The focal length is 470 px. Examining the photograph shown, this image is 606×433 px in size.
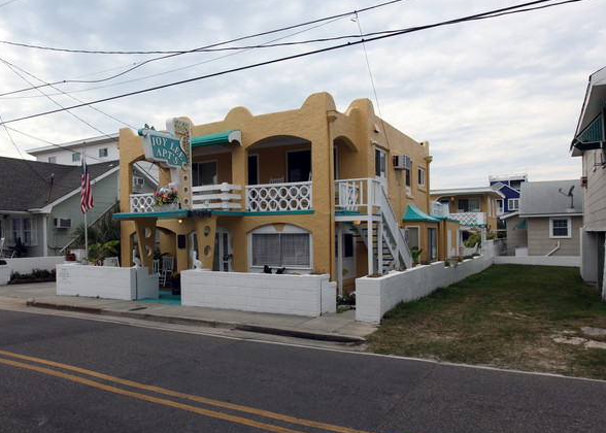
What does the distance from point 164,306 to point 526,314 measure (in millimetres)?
9776

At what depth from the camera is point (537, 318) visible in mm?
11523

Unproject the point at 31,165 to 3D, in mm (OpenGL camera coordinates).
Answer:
(-16131, 3032, -27571)

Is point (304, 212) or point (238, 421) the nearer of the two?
point (238, 421)

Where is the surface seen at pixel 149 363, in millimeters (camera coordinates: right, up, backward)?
(-2535, -2430, -7675)

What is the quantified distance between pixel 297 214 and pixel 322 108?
3.40 m

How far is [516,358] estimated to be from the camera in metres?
7.99

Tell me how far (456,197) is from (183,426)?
136ft

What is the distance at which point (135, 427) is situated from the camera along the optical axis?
5.10m

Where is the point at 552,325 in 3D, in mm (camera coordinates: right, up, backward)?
(5656, -2461, -10585)

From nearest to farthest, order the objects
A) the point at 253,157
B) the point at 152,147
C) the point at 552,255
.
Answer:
the point at 152,147 < the point at 253,157 < the point at 552,255

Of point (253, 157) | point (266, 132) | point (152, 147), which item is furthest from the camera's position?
point (253, 157)

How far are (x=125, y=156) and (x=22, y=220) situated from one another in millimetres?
10014

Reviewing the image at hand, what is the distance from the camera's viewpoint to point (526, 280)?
66.2 ft

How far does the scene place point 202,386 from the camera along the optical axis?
6.54 meters

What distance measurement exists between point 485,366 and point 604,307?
7.19 metres

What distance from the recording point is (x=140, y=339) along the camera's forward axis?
9496 millimetres

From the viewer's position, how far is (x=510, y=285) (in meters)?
18.7

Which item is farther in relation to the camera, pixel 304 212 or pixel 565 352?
pixel 304 212

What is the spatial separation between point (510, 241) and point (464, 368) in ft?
104

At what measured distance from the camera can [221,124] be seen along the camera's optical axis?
16.7m

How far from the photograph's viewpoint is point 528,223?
31306 millimetres
